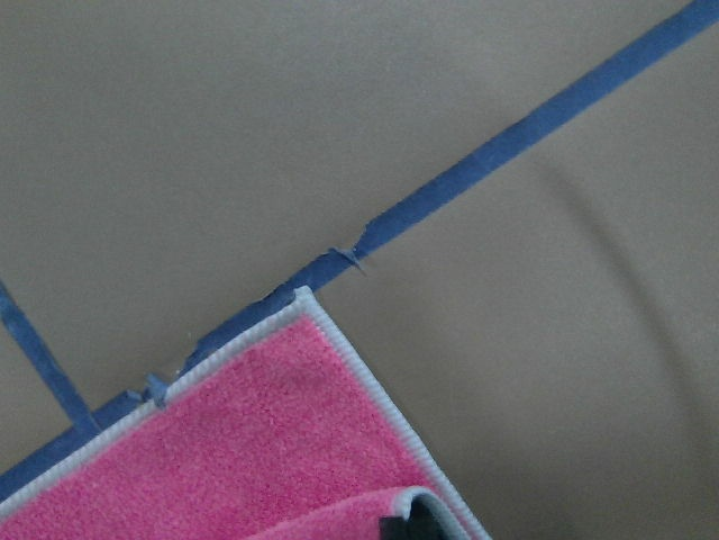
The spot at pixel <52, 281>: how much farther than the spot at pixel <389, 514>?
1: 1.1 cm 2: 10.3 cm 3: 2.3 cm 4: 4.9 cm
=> 4
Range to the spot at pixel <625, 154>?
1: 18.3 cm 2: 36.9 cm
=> 1
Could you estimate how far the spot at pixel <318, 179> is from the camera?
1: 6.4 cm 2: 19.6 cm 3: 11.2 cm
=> 2
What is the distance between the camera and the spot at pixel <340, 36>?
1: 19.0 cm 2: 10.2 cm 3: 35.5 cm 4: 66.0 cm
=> 1
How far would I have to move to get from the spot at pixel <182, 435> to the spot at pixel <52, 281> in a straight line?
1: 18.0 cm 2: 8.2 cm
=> 2
